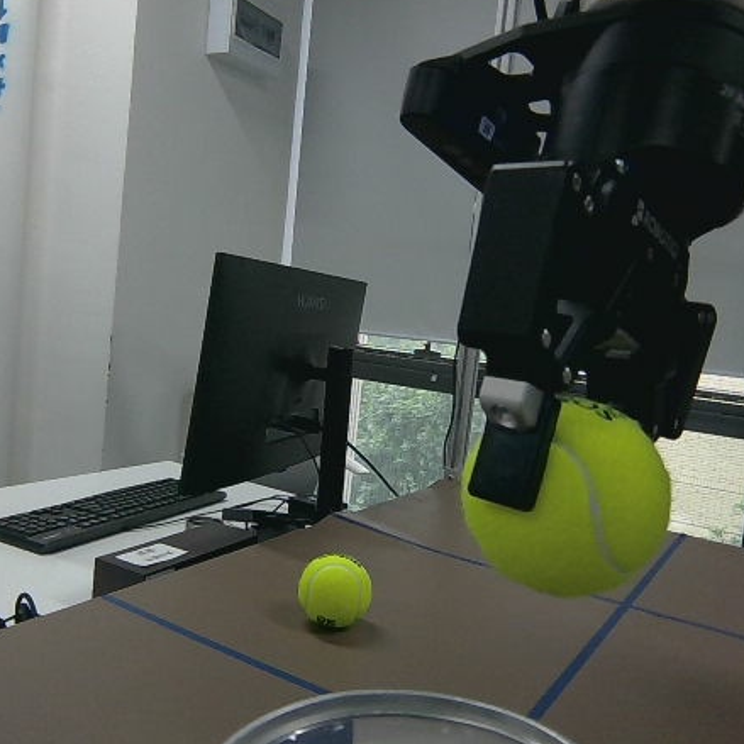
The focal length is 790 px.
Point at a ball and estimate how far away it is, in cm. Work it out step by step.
Pixel: (595, 524)
Edge pixels: (483, 550), (659, 454)
Span in the image = √((659 - 483)² + (550 - 454)²) = 200 px
Actual span ≈ 6.9 cm
Distance from the camera = focal length × actual span / span in the image = 790 × 6.9 / 200 = 27.3 cm
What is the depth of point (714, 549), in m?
1.123
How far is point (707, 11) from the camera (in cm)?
26.5
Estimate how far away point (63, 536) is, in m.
1.141
